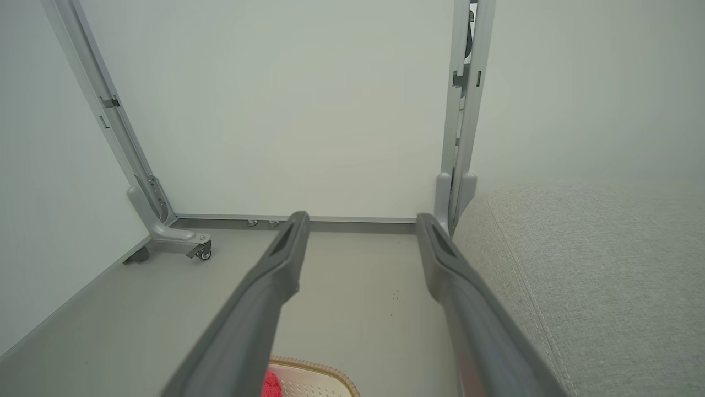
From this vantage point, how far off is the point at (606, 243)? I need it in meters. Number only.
0.305

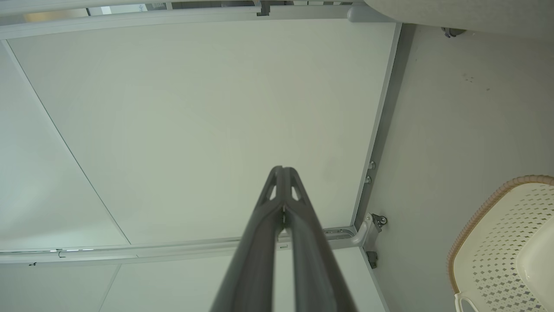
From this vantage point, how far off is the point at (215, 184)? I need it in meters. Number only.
0.924

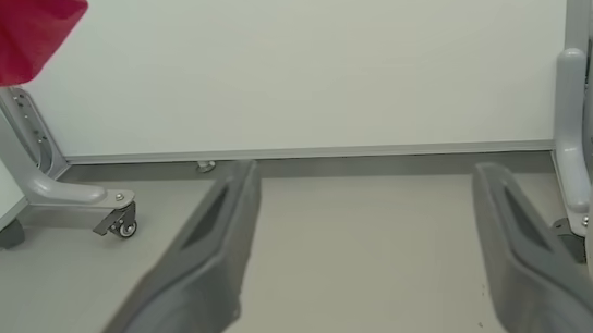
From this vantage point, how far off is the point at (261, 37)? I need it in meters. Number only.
0.856

